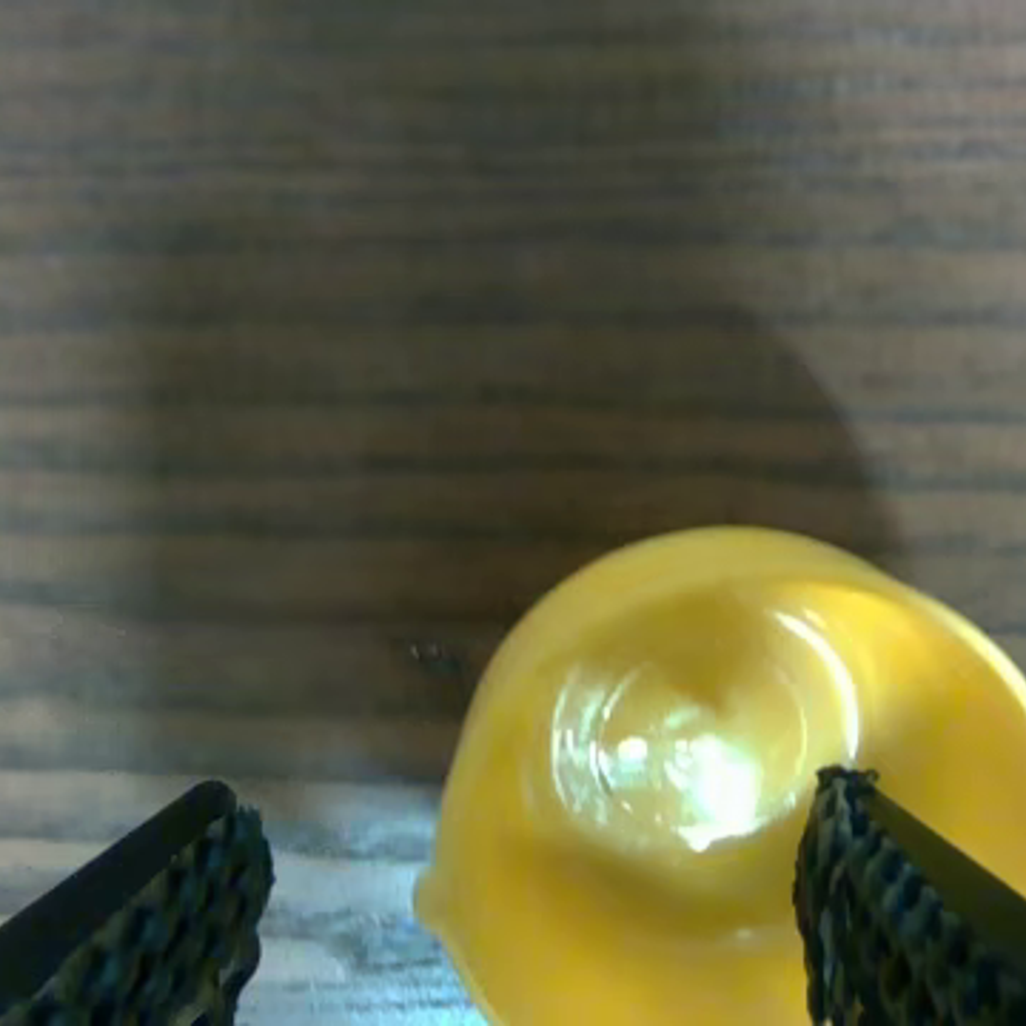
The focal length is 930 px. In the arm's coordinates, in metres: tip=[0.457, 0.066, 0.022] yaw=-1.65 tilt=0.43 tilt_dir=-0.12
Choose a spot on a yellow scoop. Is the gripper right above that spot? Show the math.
Yellow scoop: at (725, 665)
Spot straight below the gripper: (531, 796)
Gap right in the picture ≈ 0.024 m
Gap up in the picture ≈ 0.014 m
Picture right, in the arm's axes = (cos(yaw), sin(yaw)) = (cos(-1.65), sin(-1.65)) = (-0.079, -0.997)
Picture up, in the arm's axes = (-sin(yaw), cos(yaw)) = (0.997, -0.079)
Move = gap right × picture right + gap up × picture up = 0.024 × (-0.079, -0.997) + 0.014 × (0.997, -0.079) = (0.012, -0.025) m
Goal = tip + move = (0.457, 0.066) + (0.012, -0.025) = (0.469, 0.041) m
Distance to move = √(0.012² + (-0.025)²) = 0.028 m
Lined up (within 0.02 m)? 0.028 ≥ 0.02, so no
